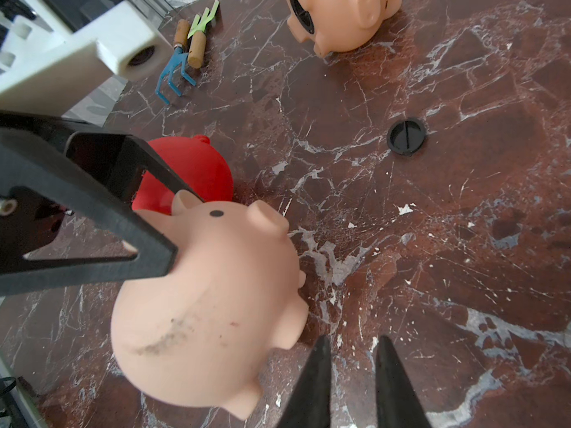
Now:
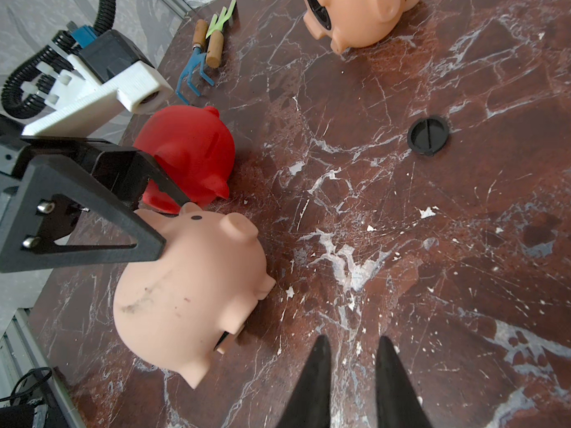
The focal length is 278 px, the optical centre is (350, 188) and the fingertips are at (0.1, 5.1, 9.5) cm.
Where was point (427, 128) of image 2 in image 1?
[405, 129]
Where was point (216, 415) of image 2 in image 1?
[195, 415]
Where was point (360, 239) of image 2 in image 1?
[341, 236]
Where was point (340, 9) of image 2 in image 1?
[323, 14]
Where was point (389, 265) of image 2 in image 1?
[369, 260]
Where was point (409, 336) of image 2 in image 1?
[387, 327]
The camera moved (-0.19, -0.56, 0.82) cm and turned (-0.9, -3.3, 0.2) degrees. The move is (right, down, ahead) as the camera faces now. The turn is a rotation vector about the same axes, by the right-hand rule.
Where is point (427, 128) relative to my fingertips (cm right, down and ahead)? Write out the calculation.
In image 1: (405, 129)
Lens distortion: small
Without the rotation = (405, 129) rotated by (0.9, 3.3, -0.2) degrees = (422, 123)
Shift in x = 422 - 427 = -5 px, too small to triangulate
Depth by eye ≈ 24.4 cm
Right of the camera ≈ 6.8 cm
Down from the camera ≈ -5.0 cm
Offset = (right, down, depth) - fingertips = (6.8, -5.0, 24.4) - (0.1, 5.1, 9.5) = (6.7, -10.1, 14.9) cm
Would closing now pinch that exact spot? no
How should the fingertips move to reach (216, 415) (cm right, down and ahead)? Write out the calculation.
In image 1: (195, 415)
Lens distortion: small
Without the rotation = (195, 415) rotated by (0.9, 3.3, -0.2) degrees = (218, 402)
Shift in y = 402 - 415 = -13 px
Pixels from centre = 402 - 188 = 214 px
Depth = (focal length × move down - pixels from centre × move ahead) / shift = (278 × (-0.56) - 214 × 0.82) / (-13) = (-155.68 - 175.48) / (-13) = -331.16 / (-13) = 25.5 cm
Right of the camera ≈ -12.3 cm
Down from the camera ≈ 19.4 cm
Offset = (right, down, depth) - fingertips = (-12.3, 19.4, 25.5) - (0.1, 5.1, 9.5) = (-12.4, 14.3, 16.0) cm
Would closing now pinch that exact spot? no
